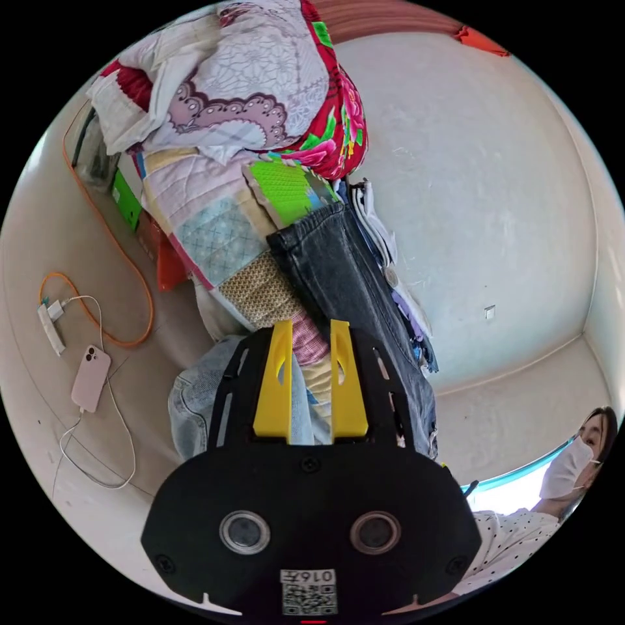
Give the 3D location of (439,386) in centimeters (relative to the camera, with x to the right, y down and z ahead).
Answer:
(165.0, 89.8, 206.2)

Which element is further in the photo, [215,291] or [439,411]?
[439,411]

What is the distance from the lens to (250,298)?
26.1cm

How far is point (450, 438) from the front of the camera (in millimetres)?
1552

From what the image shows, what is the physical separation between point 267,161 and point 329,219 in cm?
18.8

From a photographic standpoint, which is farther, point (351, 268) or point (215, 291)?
point (351, 268)

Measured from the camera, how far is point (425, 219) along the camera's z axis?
3.407 feet

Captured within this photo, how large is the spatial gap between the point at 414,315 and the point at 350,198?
82.2 cm

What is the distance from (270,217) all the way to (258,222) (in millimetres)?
23

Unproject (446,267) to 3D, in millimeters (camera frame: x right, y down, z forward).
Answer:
(1022, -409, 1206)

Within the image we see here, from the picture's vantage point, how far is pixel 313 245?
0.305 metres

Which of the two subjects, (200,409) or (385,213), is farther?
(385,213)

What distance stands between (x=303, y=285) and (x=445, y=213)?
4.381 feet

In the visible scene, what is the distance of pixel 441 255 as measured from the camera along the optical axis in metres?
1.166

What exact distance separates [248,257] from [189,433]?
266mm

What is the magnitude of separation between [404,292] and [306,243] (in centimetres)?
97.5

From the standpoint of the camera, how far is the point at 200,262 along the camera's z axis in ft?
0.713

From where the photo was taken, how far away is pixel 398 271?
1346mm

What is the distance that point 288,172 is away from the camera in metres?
0.299

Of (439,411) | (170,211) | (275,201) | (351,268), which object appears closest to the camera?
(170,211)

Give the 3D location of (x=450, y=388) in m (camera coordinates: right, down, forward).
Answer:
(1.811, 0.930, 2.006)

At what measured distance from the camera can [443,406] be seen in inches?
75.76

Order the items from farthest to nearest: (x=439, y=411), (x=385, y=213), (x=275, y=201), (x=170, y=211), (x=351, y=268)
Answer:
(x=439, y=411) → (x=385, y=213) → (x=351, y=268) → (x=275, y=201) → (x=170, y=211)
